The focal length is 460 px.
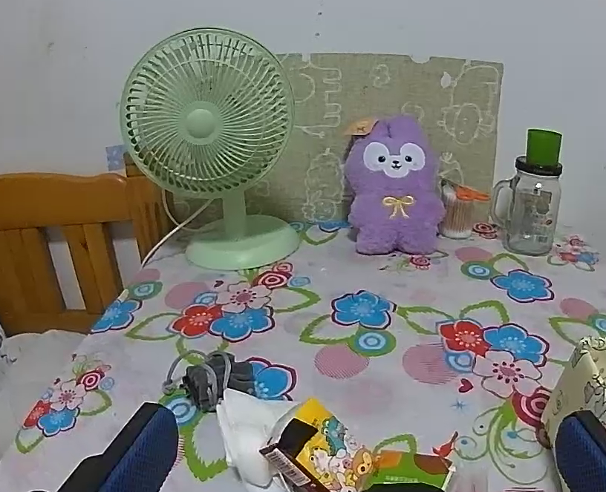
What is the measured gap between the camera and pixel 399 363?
0.422 meters

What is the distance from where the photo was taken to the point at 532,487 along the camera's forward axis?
269 mm

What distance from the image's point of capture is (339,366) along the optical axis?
426mm

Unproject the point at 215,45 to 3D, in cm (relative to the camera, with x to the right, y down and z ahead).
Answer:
(-10.6, -23.1, 48.8)

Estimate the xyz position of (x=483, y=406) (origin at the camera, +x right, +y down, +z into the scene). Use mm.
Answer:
(154, 139, 356)

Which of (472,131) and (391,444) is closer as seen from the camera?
(391,444)

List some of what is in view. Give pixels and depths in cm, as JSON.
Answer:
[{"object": "wooden headboard", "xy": [12, 241], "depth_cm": 82.2}, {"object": "green lid", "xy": [543, 149], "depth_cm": 57.7}, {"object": "toothpick holder", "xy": [460, 211], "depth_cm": 67.8}, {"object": "green desk fan", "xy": [211, 145], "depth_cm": 52.6}, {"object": "grey cloth", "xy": [207, 378], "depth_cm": 36.5}, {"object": "yellow cartoon pack", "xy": [327, 444], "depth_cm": 27.7}]

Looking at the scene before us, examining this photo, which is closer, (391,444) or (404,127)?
(391,444)

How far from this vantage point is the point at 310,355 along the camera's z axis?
0.442m

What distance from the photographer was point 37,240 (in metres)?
0.823

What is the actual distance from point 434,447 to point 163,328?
325 mm

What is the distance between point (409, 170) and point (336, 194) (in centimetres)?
16.5

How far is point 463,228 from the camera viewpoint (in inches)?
27.45

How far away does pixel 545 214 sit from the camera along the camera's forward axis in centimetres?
60.3

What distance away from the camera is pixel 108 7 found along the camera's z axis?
2.199ft

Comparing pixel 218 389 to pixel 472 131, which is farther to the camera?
pixel 472 131

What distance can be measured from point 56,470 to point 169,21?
0.665 m

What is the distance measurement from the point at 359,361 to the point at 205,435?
16.4cm
